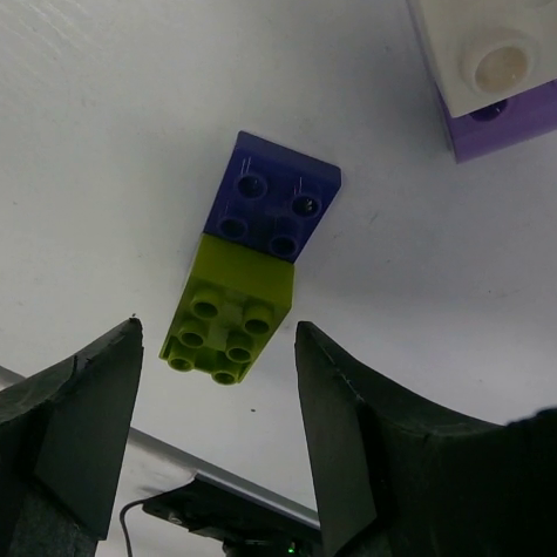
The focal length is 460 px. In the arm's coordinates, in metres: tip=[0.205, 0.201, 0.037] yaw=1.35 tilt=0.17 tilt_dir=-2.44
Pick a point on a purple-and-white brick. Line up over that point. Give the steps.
Purple-and-white brick: at (505, 63)
Where the gripper would land: (216, 330)
Error right in the picture ≈ 0.053 m
Error up in the picture ≈ 0.090 m
Picture right, in the arm's axes = (cos(yaw), sin(yaw)) = (cos(1.35), sin(1.35)) = (0.219, 0.976)
Picture up, in the arm's axes = (-sin(yaw), cos(yaw)) = (-0.976, 0.219)
Move = error right * picture right + error up * picture up = 0.053 * (0.219, 0.976) + 0.090 * (-0.976, 0.219) = (-0.076, 0.071) m
New position = tip + move = (0.205, 0.201) + (-0.076, 0.071) = (0.129, 0.272) m
Distance to move = sqrt((-0.076)^2 + 0.071^2) = 0.104 m
Lined up before the move (within 0.02 m)? 0.104 >= 0.02, so no
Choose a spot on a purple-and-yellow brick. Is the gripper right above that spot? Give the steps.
Purple-and-yellow brick: at (255, 270)
Where the gripper would land: (216, 330)
Error right in the picture ≈ 0.011 m
Error up in the picture ≈ 0.019 m
Picture right, in the arm's axes = (cos(yaw), sin(yaw)) = (cos(1.35), sin(1.35)) = (0.219, 0.976)
Picture up, in the arm's axes = (-sin(yaw), cos(yaw)) = (-0.976, 0.219)
Move = error right * picture right + error up * picture up = 0.011 * (0.219, 0.976) + 0.019 * (-0.976, 0.219) = (-0.016, 0.015) m
New position = tip + move = (0.205, 0.201) + (-0.016, 0.015) = (0.189, 0.216) m
Distance to move = sqrt((-0.016)^2 + 0.015^2) = 0.022 m
Lined up (within 0.02 m)? 0.022 >= 0.02, so no
